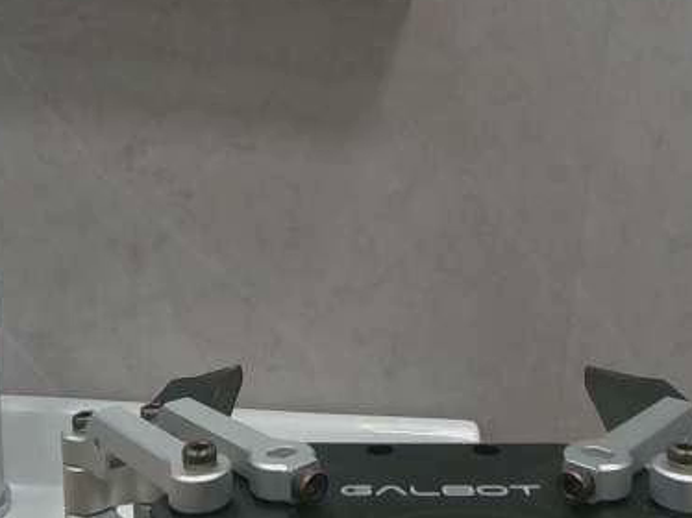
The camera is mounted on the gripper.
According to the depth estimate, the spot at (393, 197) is 605 millimetres from the camera.
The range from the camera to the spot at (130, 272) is 613 millimetres.
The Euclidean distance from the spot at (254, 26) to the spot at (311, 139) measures 101 millimetres.
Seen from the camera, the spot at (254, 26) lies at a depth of 570 millimetres.
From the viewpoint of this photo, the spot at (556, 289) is 629 millimetres away.
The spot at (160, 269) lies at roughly 613 millimetres from the camera.
